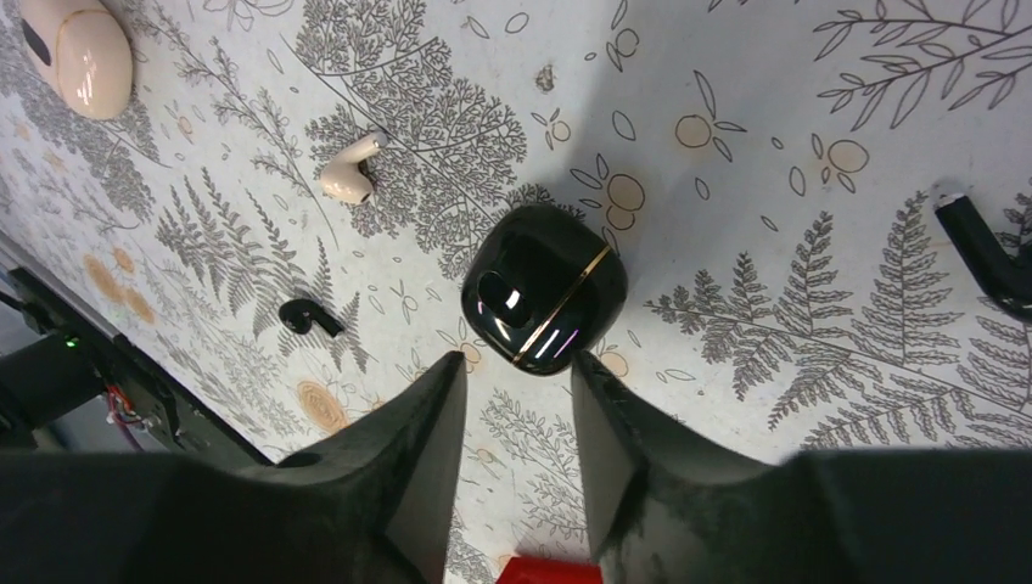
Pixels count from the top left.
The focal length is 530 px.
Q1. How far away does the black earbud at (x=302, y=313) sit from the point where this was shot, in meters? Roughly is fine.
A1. 0.24 meters

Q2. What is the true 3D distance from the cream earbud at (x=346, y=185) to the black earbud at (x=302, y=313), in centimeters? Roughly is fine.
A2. 9 centimeters

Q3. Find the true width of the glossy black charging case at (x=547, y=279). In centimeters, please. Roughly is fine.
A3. 4 centimeters

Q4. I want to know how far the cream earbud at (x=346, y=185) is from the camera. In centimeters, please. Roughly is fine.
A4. 18 centimeters

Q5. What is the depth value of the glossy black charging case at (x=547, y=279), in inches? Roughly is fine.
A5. 6 inches

